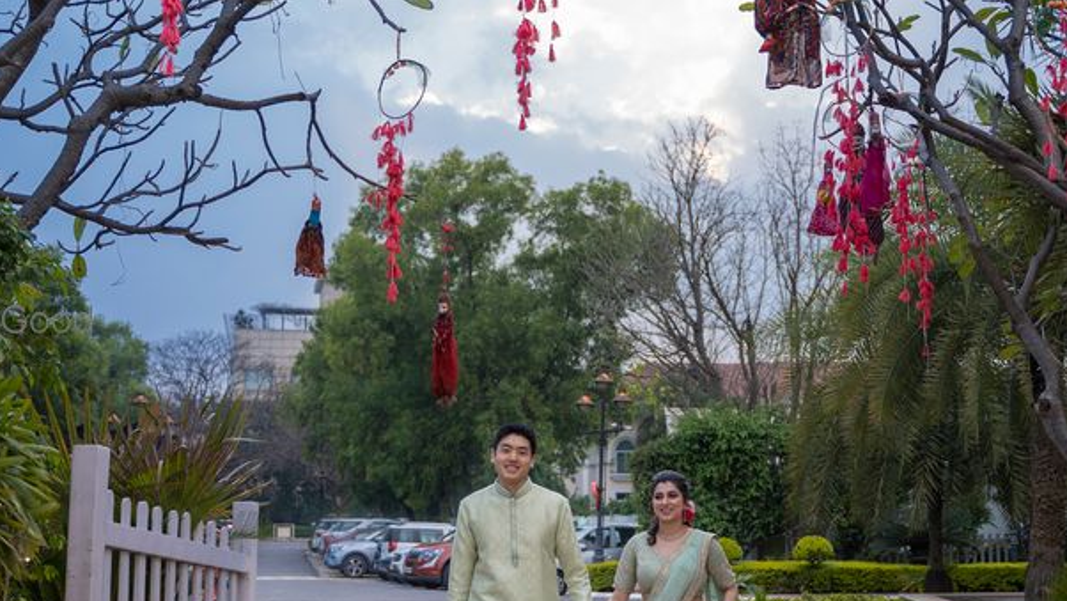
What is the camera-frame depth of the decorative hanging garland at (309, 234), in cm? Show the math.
Edge pixels: (312, 197), (312, 279)
Physical size parallel to the image plane ≈ 35.4 cm
Size in pixels = 279 - 197 = 82 px
Focal length ≈ 1500 px
Depth = focal length × physical size / size in pixels = 1500 × 35.4 / 82 = 647.6 cm
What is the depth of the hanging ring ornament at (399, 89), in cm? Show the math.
Edge pixels: (402, 57), (402, 120)
Physical size parallel to the image plane ≈ 26.2 cm
Size in pixels = 120 - 57 = 63 px
Depth = focal length × physical size / size in pixels = 1500 × 26.2 / 63 = 623.8 cm
